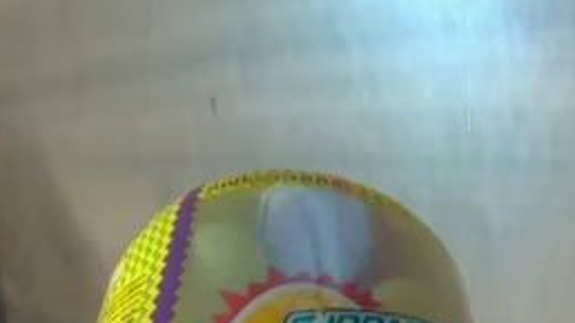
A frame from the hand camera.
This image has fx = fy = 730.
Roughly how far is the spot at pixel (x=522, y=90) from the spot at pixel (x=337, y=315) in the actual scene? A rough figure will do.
14 centimeters
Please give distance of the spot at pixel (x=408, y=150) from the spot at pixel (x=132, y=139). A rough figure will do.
16 centimeters
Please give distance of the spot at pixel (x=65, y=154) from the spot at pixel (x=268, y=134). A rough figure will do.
17 centimeters
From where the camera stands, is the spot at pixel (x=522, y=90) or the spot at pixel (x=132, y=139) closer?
the spot at pixel (x=522, y=90)
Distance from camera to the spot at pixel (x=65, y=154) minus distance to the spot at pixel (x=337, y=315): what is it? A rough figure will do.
32 centimeters
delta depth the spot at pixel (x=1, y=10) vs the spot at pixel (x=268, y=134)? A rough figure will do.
14 centimeters
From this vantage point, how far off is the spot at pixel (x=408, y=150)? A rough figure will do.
24 centimeters
